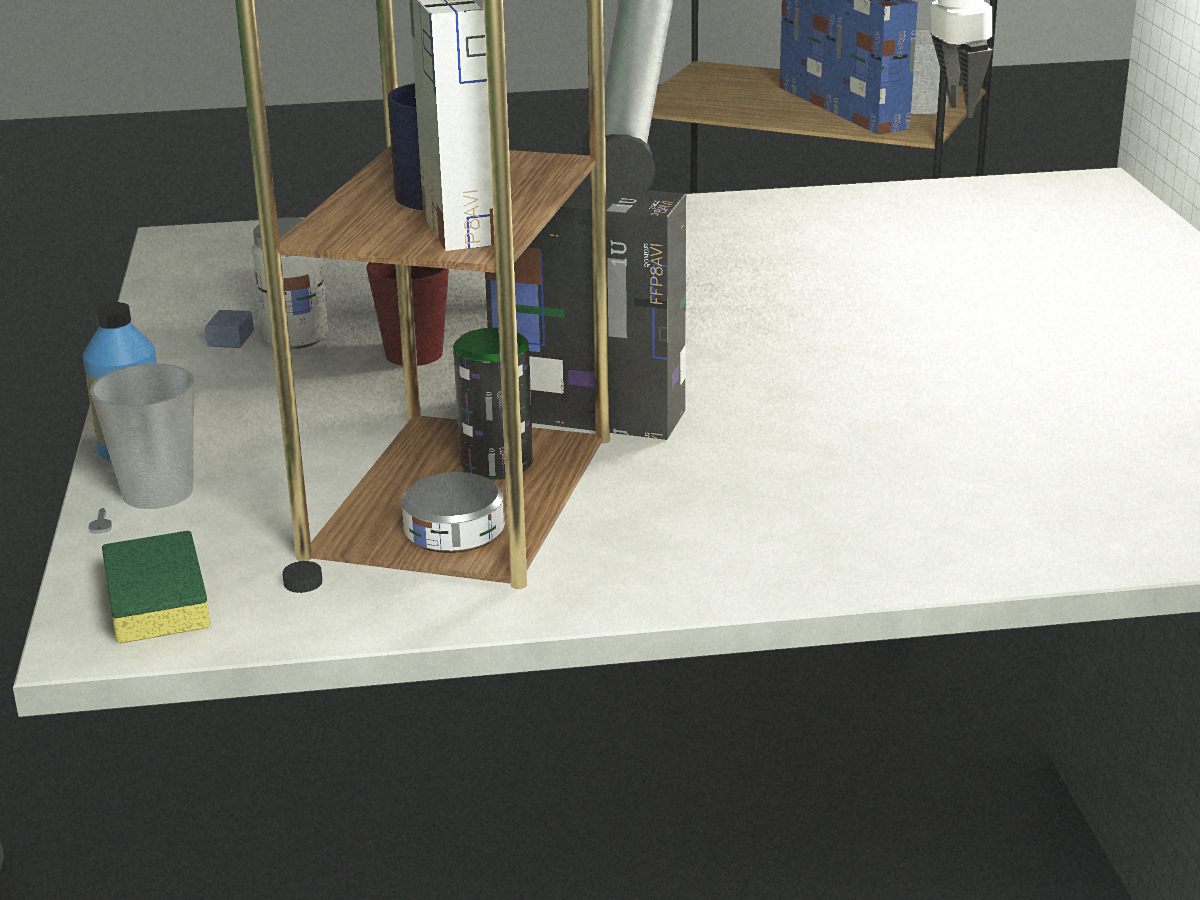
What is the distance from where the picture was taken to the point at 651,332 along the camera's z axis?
164.6cm

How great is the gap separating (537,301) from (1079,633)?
50.92 inches

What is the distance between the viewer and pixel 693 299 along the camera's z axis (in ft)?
6.542

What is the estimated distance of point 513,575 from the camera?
4.781ft

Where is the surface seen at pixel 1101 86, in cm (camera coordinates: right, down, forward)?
(166.6, -120.7, 603.9)

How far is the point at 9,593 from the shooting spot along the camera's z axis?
3290 mm

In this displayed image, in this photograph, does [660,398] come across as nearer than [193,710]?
Yes

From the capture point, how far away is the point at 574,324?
1.667m

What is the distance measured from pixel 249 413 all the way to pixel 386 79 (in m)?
0.371

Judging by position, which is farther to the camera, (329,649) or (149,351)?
(149,351)

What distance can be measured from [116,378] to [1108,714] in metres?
1.547

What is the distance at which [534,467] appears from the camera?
163.6 cm

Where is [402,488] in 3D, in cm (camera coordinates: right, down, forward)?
(-17.4, 3.4, 160.4)

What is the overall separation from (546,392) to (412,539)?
0.259 meters

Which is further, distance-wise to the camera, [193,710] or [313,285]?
[193,710]

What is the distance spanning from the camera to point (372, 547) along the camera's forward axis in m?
1.513

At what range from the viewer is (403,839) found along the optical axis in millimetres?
2657
